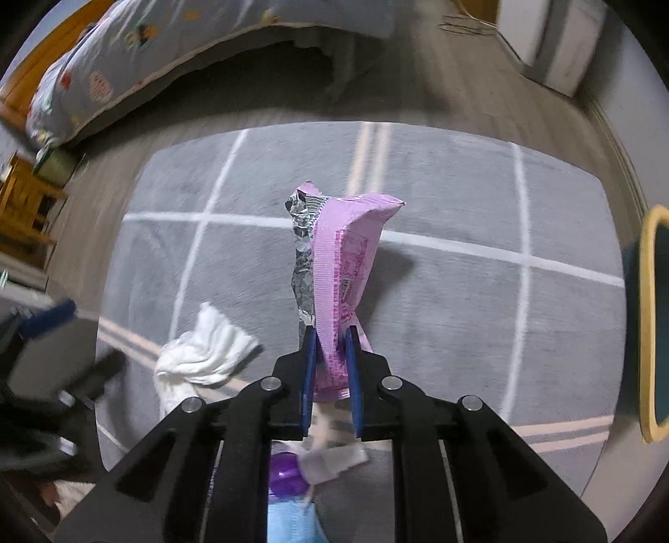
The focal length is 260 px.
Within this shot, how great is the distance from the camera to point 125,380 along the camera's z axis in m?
0.169

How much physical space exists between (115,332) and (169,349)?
92 mm

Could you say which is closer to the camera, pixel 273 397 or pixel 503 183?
pixel 273 397

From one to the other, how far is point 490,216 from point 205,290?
0.703 ft

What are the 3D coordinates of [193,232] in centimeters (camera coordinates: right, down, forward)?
(-11.5, -3.5, 19.2)

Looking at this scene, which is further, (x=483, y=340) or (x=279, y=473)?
(x=483, y=340)

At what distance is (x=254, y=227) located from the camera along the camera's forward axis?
0.597 ft

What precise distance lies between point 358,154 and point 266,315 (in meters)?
0.136

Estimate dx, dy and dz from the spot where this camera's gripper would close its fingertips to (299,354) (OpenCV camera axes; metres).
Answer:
(-0.014, -0.005, -0.033)

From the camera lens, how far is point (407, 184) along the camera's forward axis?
169mm

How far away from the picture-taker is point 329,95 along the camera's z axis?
1.643 feet

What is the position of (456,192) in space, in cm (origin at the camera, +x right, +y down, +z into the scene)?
(8.9, -5.8, 16.1)

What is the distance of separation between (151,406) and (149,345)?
55 mm

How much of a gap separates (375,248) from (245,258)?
0.098 metres

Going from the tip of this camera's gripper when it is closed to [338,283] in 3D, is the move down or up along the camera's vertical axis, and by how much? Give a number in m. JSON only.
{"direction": "up", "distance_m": 0.032}

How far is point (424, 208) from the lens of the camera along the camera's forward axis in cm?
16.3

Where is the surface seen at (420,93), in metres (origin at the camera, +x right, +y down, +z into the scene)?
(0.215, -0.436, 0.481)

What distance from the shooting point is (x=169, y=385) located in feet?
0.530

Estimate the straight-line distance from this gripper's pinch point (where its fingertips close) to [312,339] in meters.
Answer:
0.025

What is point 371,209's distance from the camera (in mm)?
118

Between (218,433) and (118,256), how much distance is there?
0.818 feet

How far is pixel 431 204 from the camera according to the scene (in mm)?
163

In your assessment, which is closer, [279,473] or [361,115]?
[279,473]

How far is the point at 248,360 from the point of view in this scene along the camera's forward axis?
15.9cm

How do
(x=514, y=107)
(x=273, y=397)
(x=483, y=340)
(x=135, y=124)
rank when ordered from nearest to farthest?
(x=273, y=397)
(x=483, y=340)
(x=514, y=107)
(x=135, y=124)

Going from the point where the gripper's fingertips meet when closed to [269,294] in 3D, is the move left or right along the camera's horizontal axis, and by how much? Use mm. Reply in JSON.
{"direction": "left", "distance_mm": 42}

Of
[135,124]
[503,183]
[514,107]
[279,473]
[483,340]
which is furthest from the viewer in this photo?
[135,124]
